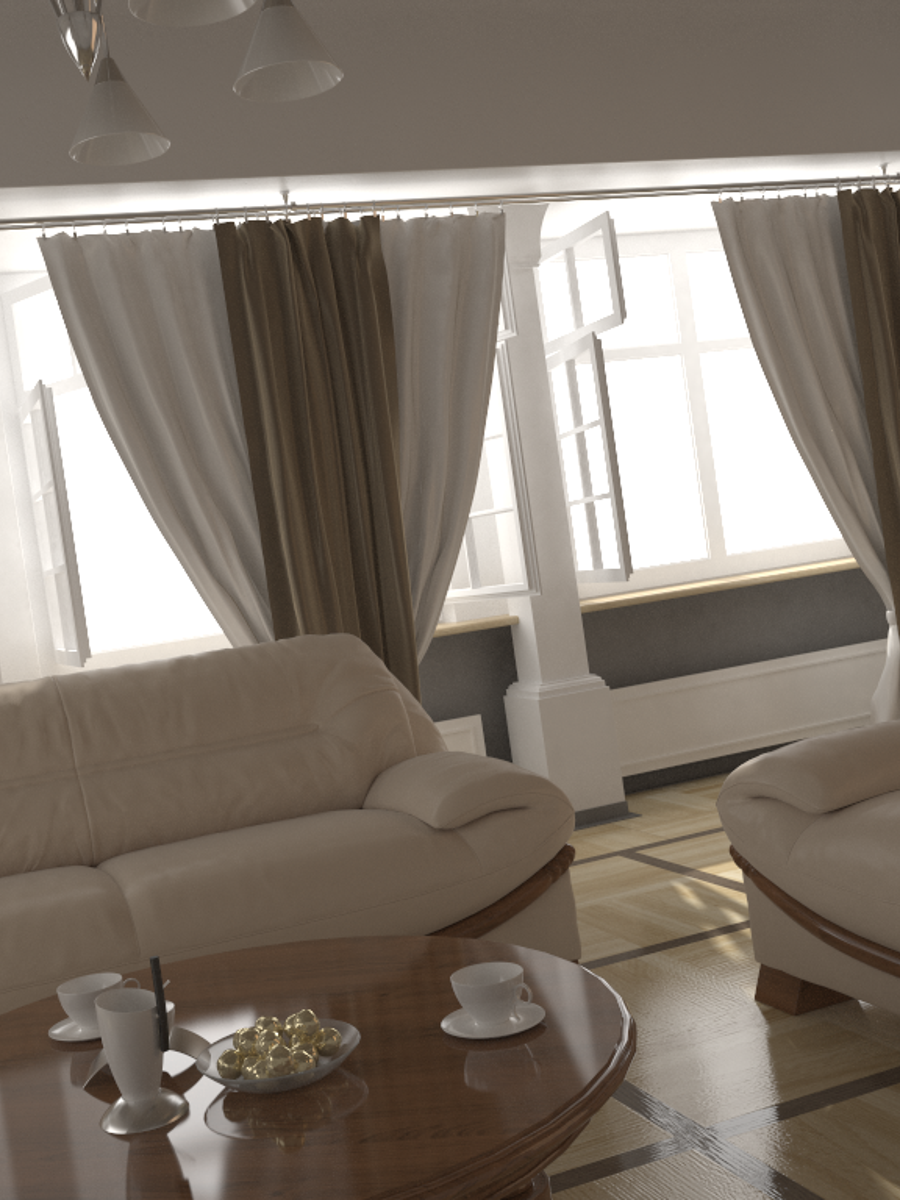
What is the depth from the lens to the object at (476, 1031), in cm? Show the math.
Edges: (440, 1026), (545, 1017)
Physical size across the view ≈ 15.0 cm
Apparent size = √((545 - 440)² + (1026 - 1017)²) = 105 px
Focal length ≈ 1390 px
Distance = focal length · physical size / apparent size = 1390 · 15.0 / 105 = 198.6 cm
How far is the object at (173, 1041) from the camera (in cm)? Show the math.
Edges: (167, 979), (82, 1085)
Physical size across the view ≈ 19.8 cm
Apparent size = √((167 - 82)² + (1085 - 979)²) = 136 px
Distance = focal length · physical size / apparent size = 1390 · 19.8 / 136 = 202.4 cm
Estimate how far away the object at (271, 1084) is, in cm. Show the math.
Edges: (196, 1066), (360, 1037)
Physical size across the view ≈ 23.0 cm
Apparent size = √((360 - 196)² + (1066 - 1037)²) = 167 px
Distance = focal length · physical size / apparent size = 1390 · 23.0 / 167 = 191.4 cm
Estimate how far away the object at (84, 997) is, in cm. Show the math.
Edges: (58, 986), (120, 985)
Physical size across the view ≈ 10.0 cm
Apparent size = √((120 - 58)² + (986 - 985)²) = 62 px
Distance = focal length · physical size / apparent size = 1390 · 10.0 / 62 = 224.2 cm
